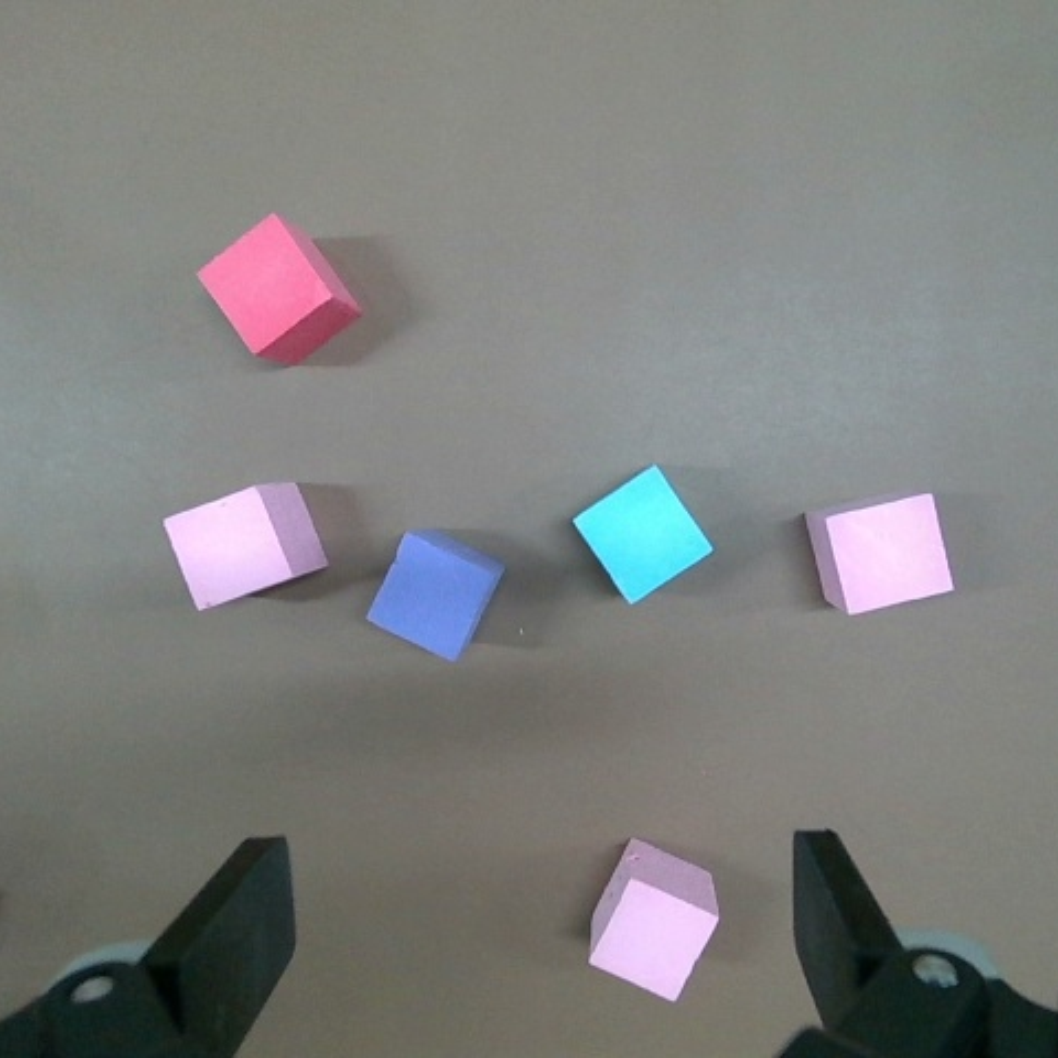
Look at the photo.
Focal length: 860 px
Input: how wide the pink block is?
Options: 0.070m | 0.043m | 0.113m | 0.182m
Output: 0.070m
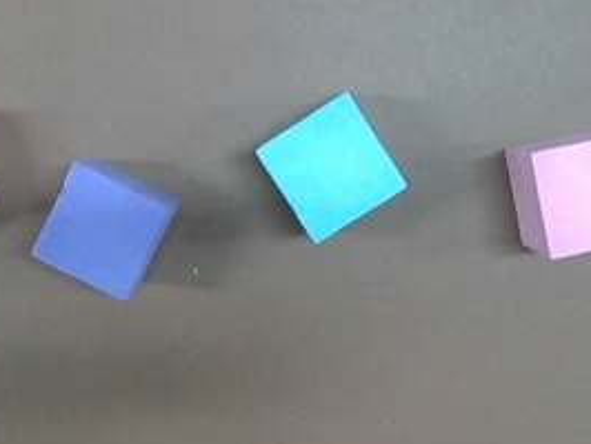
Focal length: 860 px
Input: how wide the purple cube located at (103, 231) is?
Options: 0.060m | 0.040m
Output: 0.060m
